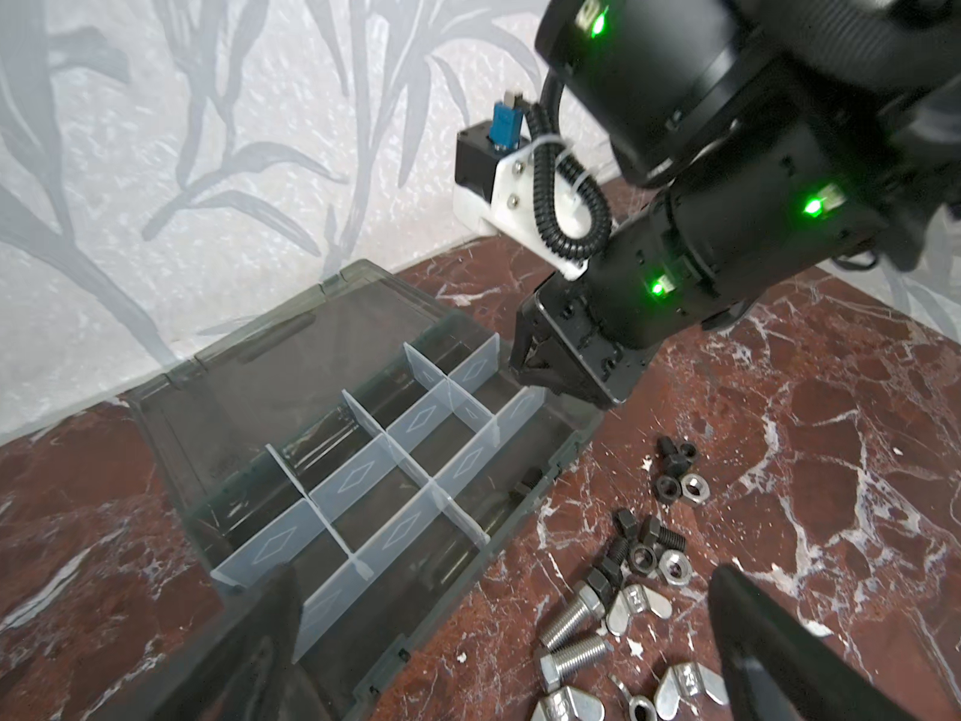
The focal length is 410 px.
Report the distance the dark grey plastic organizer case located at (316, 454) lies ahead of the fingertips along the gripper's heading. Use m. 0.249 m
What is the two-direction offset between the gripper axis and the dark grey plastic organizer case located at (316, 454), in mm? left 180 mm / down 162 mm
